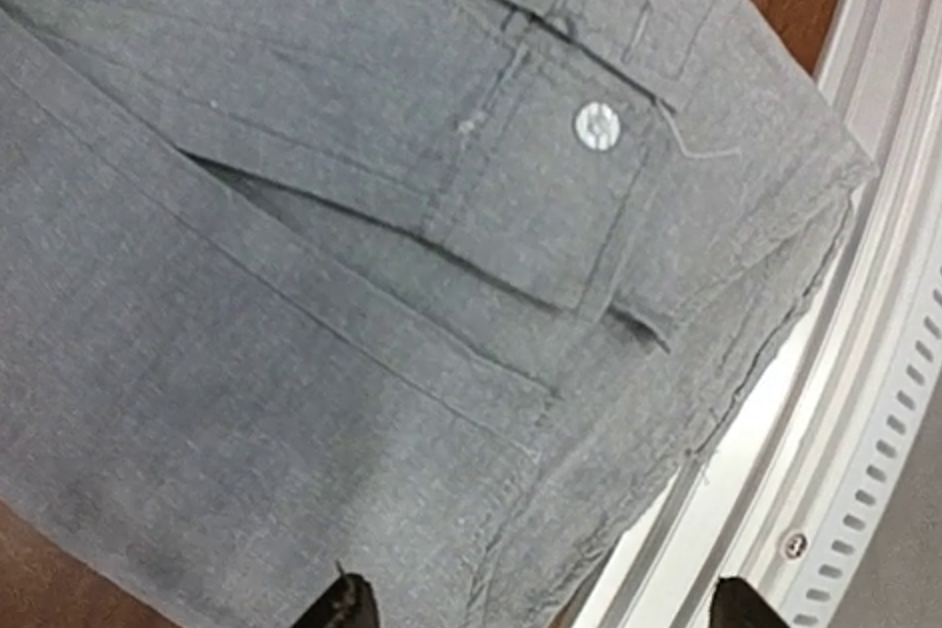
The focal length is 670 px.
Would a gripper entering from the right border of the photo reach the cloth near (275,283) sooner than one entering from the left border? No.
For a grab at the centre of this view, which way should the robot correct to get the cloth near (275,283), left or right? Left.
